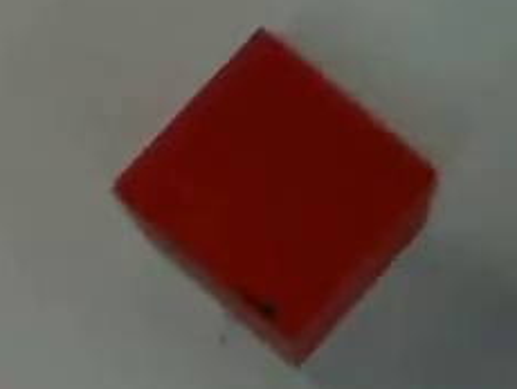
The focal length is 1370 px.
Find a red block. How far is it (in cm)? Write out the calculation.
Location: (277, 187)
Endpoints: (201, 281), (357, 104)
Size in pixels = sqrt((357 - 201)**2 + (281 - 104)**2) = 236 px
True size ~ 4.9 cm
Depth = focal length * true size / size in pixels = 1370 * 4.9 / 236 = 28.4 cm
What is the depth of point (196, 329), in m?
0.323
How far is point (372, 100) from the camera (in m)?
0.335
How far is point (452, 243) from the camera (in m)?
0.331
